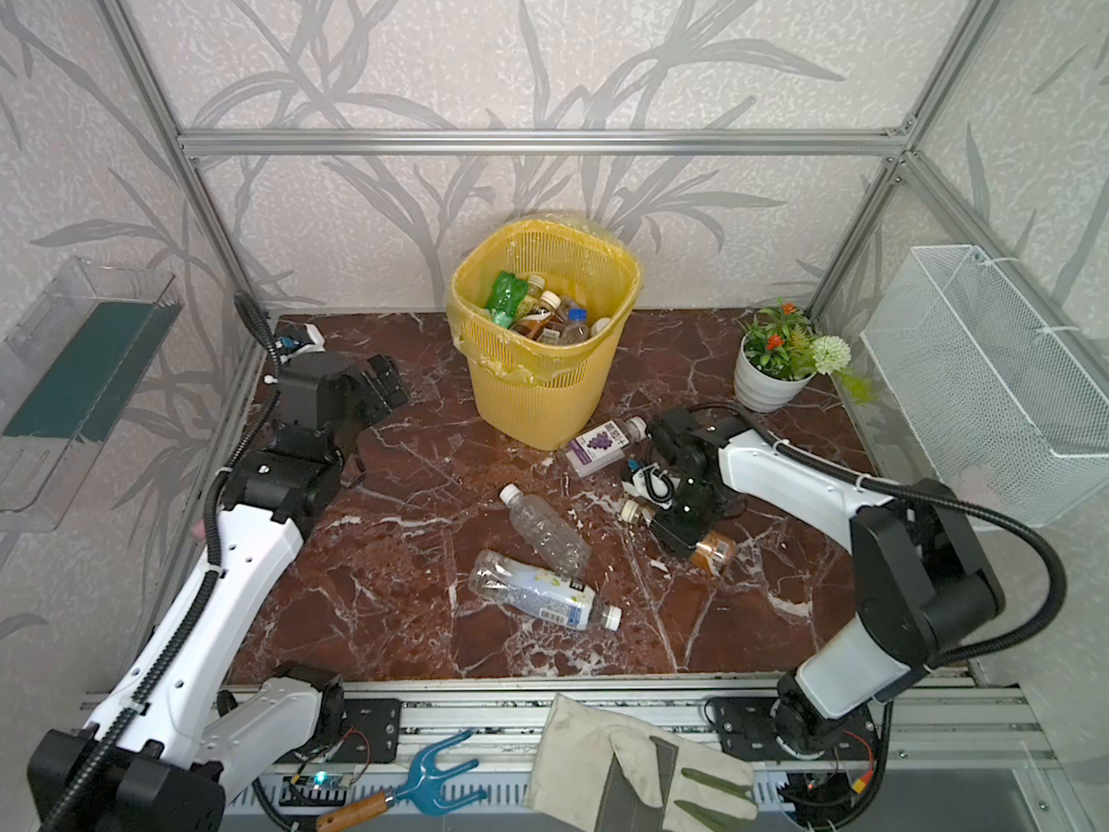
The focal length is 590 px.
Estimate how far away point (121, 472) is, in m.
0.86
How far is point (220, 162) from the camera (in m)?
1.01
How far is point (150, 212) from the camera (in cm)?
92.3
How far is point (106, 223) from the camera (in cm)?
82.6
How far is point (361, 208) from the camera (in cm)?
107.7
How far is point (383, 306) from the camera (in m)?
1.26
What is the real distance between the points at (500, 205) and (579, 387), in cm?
40.5
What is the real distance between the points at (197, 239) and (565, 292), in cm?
67.1
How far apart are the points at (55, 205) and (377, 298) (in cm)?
59.2
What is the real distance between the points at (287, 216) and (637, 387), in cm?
72.7
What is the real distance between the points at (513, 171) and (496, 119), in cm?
10.0
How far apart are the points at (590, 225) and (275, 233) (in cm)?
60.2
